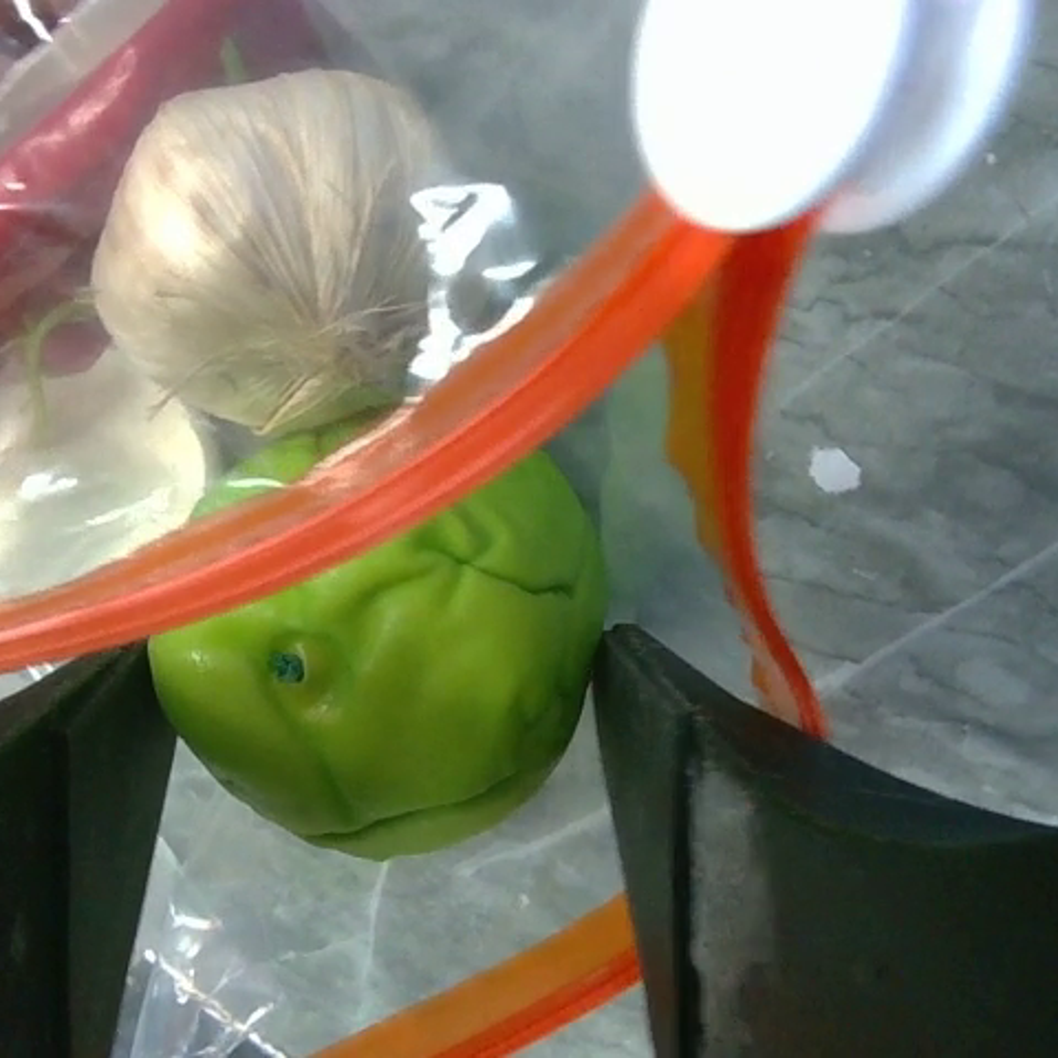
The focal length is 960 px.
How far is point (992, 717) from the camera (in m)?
0.14
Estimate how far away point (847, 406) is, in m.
0.14
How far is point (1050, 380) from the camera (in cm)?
12.5
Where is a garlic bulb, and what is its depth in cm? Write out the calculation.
Position in the image: (256, 263)
Opposite edges: (251, 425), (274, 78)
Span in the image = √((274 - 251)² + (425 - 78)²) = 348 px
True span ≈ 4.3 cm
Depth = focal length × true span / span in the image = 960 × 4.3 / 348 = 11.9 cm
